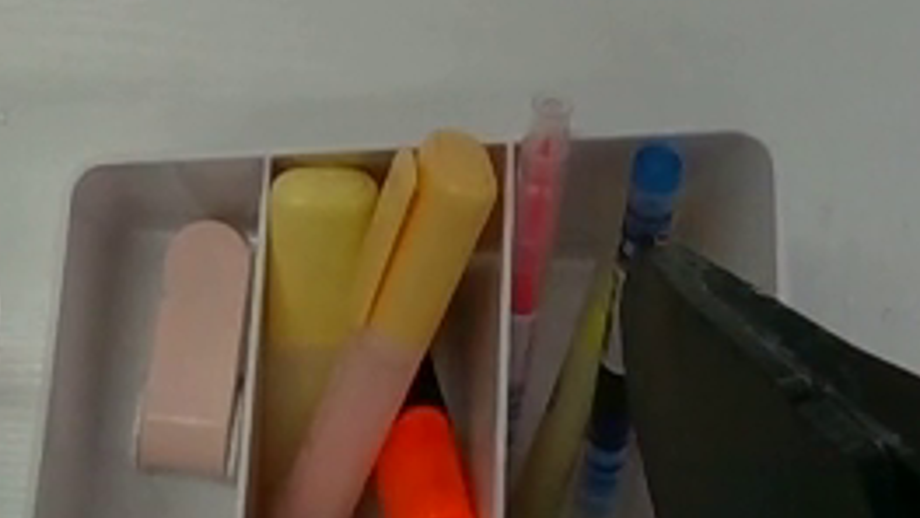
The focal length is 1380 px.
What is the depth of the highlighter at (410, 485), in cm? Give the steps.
Real span ≈ 1.9 cm
Endpoints: (377, 494), (462, 473)
Span in pixels = √((462 − 377)² + (494 − 473)²) = 88 px
Distance from the camera = focal length × real span ÷ span in pixels = 1380 × 1.9 ÷ 88 = 29.8 cm
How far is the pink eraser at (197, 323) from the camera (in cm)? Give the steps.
Real span ≈ 6.1 cm
Endpoints: (180, 470), (210, 223)
Span in pixels = √((210 − 180)² + (470 − 223)²) = 249 px
Distance from the camera = focal length × real span ÷ span in pixels = 1380 × 6.1 ÷ 249 = 33.8 cm
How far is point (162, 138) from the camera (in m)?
0.397
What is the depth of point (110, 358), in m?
0.354
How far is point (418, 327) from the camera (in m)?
0.280
